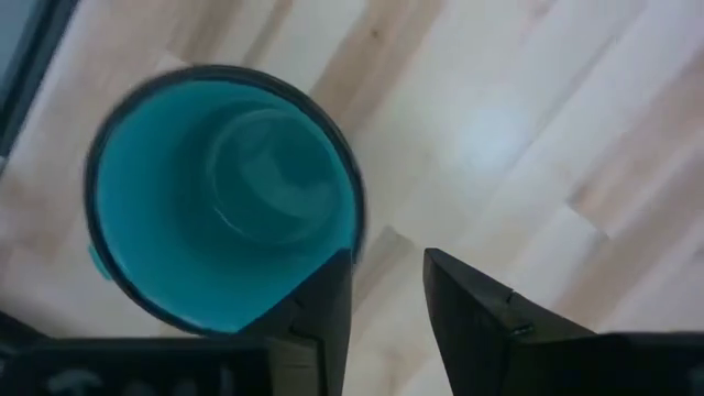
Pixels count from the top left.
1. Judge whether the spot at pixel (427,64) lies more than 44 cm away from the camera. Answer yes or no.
no
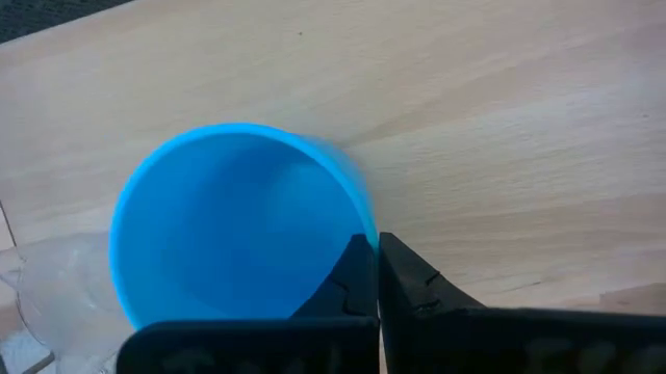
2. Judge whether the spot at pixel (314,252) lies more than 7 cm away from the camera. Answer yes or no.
yes
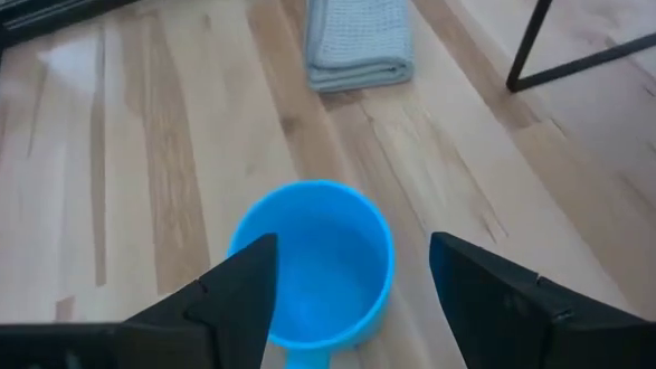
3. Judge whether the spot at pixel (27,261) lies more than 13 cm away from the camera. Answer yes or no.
yes
